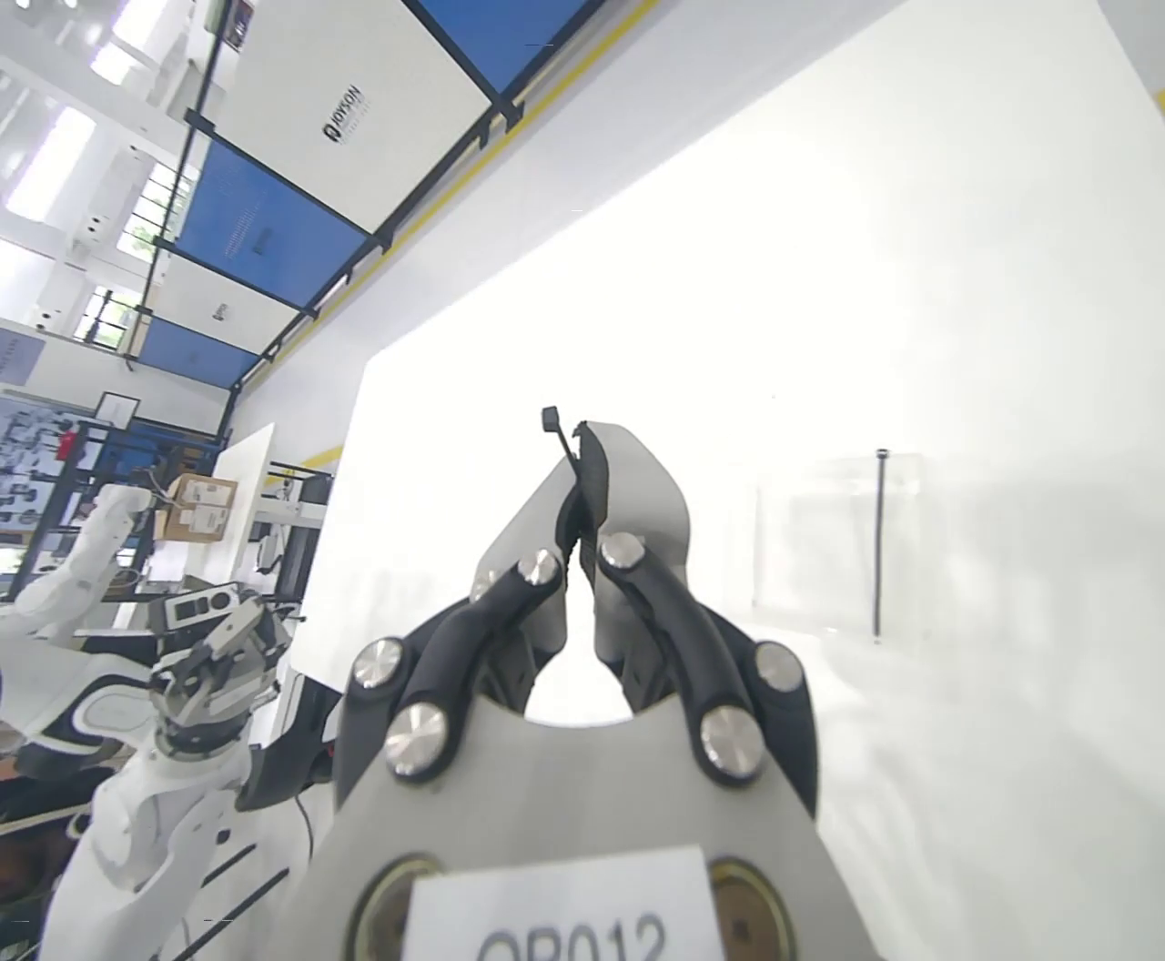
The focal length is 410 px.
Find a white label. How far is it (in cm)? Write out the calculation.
Pixel: (556, 909)
Edge pixels: (410, 903), (713, 903)
Size in pixels = 713 - 410 = 303 px
True size ~ 3.3 cm
Distance from the camera = focal length * true size / size in pixels = 410 * 3.3 / 303 = 4.5 cm
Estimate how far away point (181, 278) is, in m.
2.875
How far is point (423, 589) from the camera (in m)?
0.509
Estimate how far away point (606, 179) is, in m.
1.577
